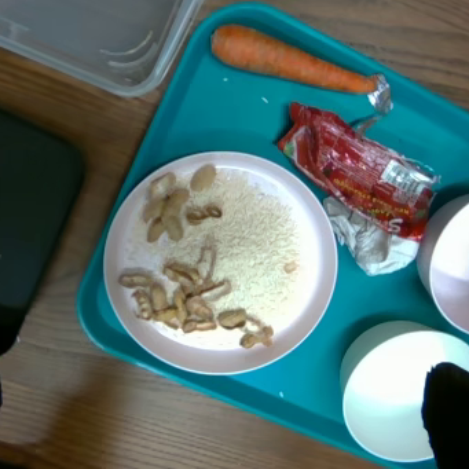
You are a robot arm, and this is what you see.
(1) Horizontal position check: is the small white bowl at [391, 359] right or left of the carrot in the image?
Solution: right
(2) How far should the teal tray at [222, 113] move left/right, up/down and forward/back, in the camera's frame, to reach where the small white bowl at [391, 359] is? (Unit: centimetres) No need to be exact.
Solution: right: 15, down: 20 and forward: 4
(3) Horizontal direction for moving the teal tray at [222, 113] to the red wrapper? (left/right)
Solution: right
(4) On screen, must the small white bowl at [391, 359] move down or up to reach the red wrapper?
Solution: up
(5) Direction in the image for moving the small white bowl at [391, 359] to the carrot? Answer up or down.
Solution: up
